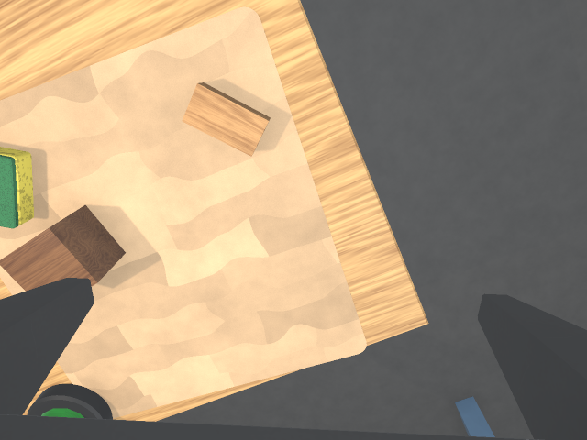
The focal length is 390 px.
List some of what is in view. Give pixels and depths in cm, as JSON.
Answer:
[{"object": "cube", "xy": [65, 252], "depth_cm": 32.5}, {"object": "block", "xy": [226, 118], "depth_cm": 32.0}]

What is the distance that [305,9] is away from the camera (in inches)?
42.24

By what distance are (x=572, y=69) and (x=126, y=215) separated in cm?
128.6

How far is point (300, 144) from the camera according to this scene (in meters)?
0.351

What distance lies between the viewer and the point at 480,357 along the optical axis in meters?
1.483

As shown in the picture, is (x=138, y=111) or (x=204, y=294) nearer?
(x=138, y=111)

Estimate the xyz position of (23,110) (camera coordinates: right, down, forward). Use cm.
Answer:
(-23.6, -9.6, 34.2)

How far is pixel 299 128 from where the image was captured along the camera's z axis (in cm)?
34.6

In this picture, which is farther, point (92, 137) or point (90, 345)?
point (90, 345)

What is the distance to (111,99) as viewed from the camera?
0.338 metres

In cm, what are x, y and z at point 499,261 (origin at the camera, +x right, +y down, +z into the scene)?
(70.3, 14.2, 133.9)

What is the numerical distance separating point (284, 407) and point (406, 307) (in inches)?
53.21

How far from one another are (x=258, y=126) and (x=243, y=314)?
0.202 metres

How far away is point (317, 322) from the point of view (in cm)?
41.7

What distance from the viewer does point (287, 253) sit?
389 mm

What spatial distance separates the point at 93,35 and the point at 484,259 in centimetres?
133.4

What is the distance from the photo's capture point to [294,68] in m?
0.329

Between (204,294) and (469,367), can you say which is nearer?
(204,294)
